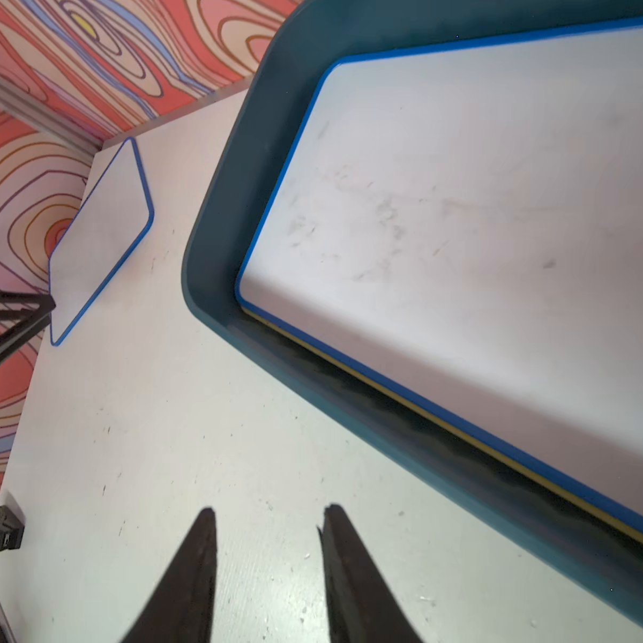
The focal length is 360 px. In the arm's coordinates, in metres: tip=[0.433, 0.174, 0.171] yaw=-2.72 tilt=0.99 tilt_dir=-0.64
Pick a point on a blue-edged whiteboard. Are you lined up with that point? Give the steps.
Blue-edged whiteboard: pixel (531, 233)
Going straight down, the gripper lands at: (436, 495)
Gap right in the picture ≈ 0.075 m
Gap up in the picture ≈ 0.120 m
Picture right, in the arm's axes = (cos(yaw), sin(yaw)) = (cos(-2.72), sin(-2.72)) = (-0.912, -0.409)
Picture up, in the arm's axes = (-sin(yaw), cos(yaw)) = (0.409, -0.912)
Move = gap right × picture right + gap up × picture up = 0.075 × (-0.912, -0.409) + 0.120 × (0.409, -0.912) = (-0.019, -0.140) m
Goal = tip + move = (0.433, 0.174) + (-0.019, -0.140) = (0.414, 0.034) m
Length of the move = √((-0.019)² + (-0.140)²) = 0.141 m
Lined up (within 0.02 m)? 0.141 ≥ 0.02, so no
